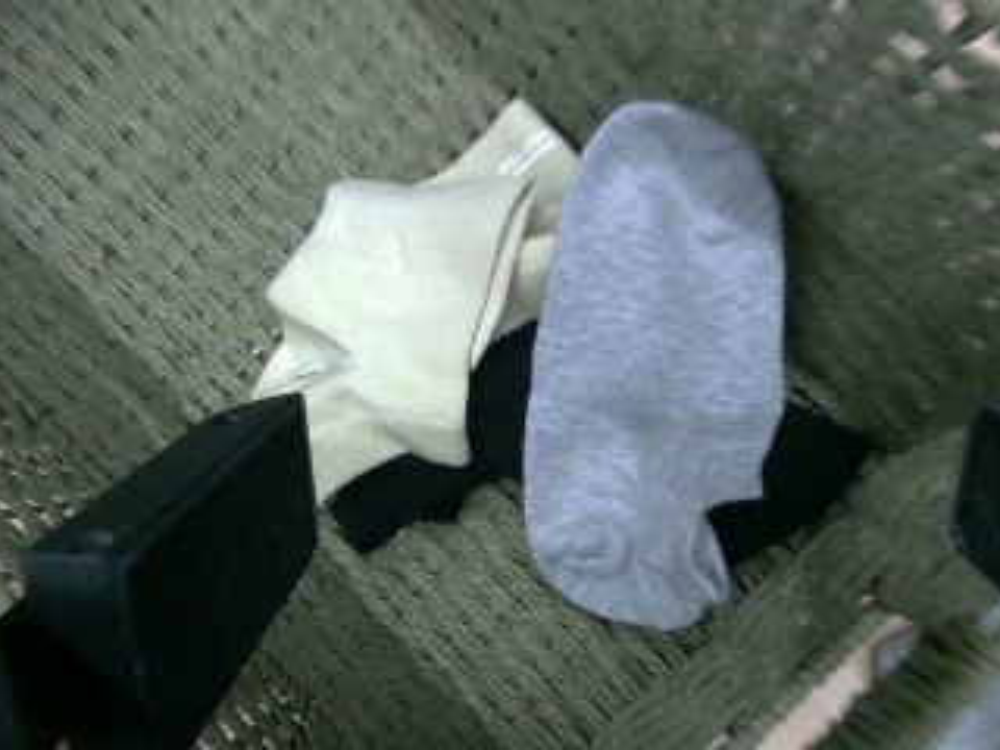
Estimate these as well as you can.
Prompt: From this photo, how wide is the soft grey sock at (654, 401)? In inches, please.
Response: 2.8 inches

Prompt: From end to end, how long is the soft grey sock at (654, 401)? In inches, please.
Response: 6.1 inches

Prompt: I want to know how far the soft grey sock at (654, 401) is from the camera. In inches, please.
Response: 7.8 inches

